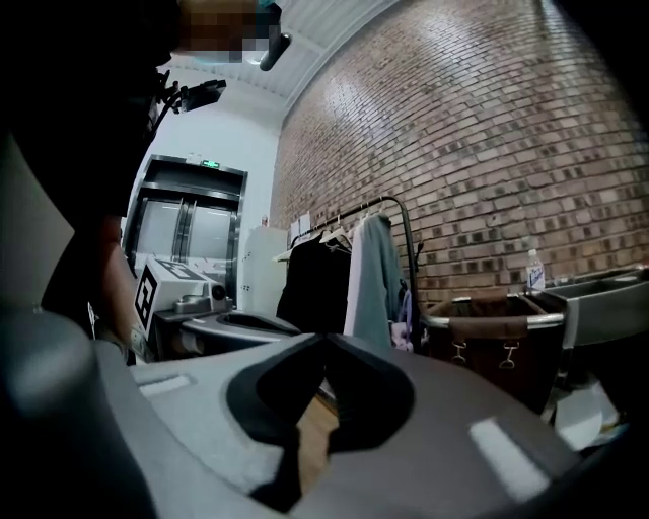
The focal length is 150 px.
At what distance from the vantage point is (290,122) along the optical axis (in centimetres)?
264.0

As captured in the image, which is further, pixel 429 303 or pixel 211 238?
pixel 211 238

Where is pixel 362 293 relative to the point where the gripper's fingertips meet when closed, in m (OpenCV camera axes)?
(0.111, 0.047, 0.321)

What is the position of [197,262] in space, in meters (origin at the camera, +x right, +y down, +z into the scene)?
(-2.129, 0.057, 2.094)

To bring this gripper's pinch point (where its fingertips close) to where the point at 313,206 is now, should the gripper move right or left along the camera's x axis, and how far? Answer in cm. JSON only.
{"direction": "left", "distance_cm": 12.2}

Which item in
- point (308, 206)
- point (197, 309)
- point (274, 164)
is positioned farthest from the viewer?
point (274, 164)

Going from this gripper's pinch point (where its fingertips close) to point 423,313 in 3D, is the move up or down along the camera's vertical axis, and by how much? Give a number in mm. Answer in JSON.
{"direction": "down", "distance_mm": 95}

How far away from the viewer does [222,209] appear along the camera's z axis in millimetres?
2415

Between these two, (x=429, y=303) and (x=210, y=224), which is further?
(x=210, y=224)

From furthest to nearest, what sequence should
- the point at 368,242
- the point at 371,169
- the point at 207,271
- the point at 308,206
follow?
1. the point at 207,271
2. the point at 308,206
3. the point at 371,169
4. the point at 368,242

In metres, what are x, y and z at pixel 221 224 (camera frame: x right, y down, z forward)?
(-1.863, -0.607, 2.390)

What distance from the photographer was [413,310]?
0.507m

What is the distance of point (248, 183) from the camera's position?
2599 mm

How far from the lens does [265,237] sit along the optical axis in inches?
73.04

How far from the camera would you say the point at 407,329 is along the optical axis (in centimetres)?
48.3

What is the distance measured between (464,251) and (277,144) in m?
4.017

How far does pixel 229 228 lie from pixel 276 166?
161.3 cm

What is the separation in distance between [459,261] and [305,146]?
2247mm

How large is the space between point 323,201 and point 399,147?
0.801m

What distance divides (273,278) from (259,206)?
161.3 cm

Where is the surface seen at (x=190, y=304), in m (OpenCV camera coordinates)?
(-0.137, 0.047, 0.121)

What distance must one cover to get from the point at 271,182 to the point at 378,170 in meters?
2.606

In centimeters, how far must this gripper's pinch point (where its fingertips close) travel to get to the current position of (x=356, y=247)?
41.5

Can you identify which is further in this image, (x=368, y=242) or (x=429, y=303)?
(x=429, y=303)

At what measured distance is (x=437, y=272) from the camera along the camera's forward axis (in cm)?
63.8

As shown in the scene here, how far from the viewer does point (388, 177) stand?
2.876ft

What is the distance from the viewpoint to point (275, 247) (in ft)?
6.257
